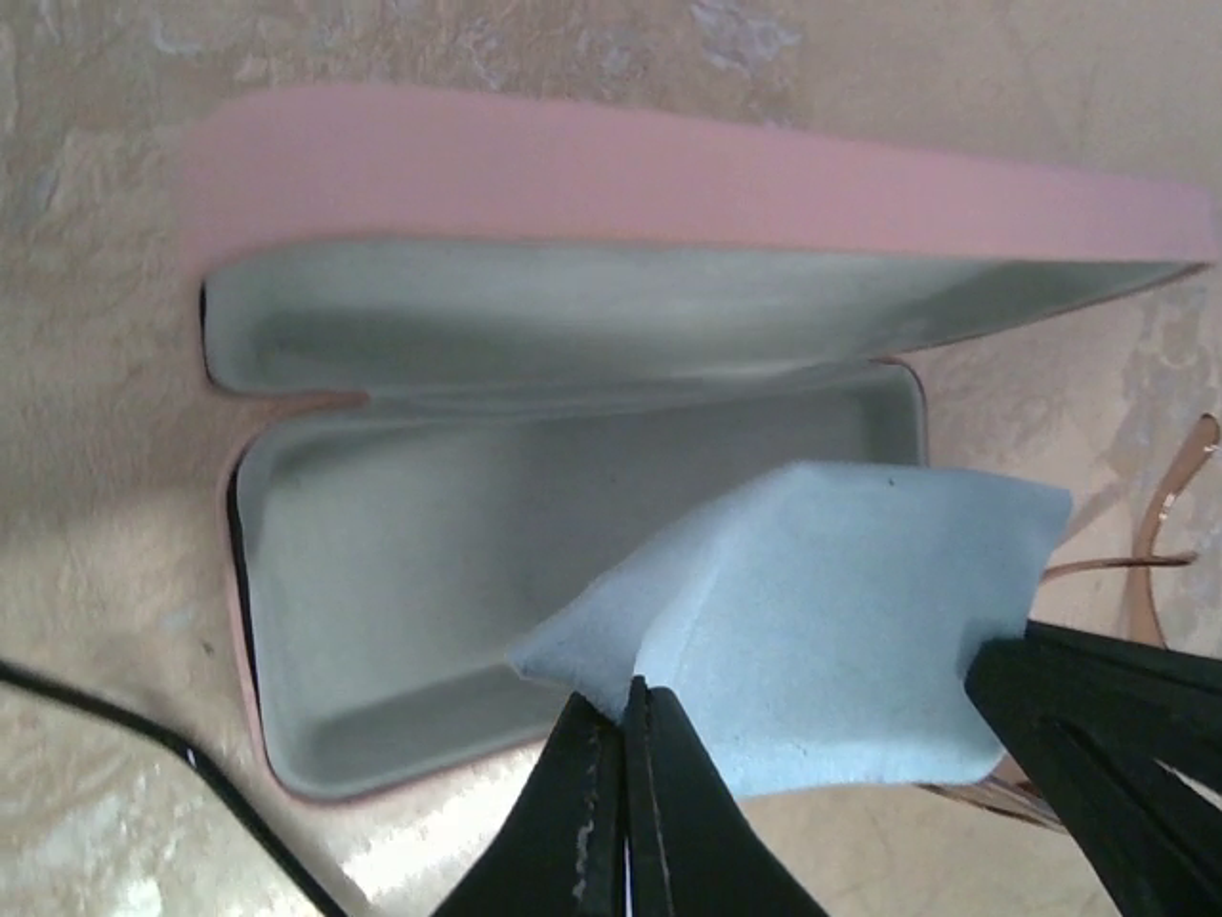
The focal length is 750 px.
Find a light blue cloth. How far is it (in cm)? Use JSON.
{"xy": [812, 612], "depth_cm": 13.8}
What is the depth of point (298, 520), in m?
0.131
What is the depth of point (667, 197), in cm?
7.3
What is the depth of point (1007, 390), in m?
0.235
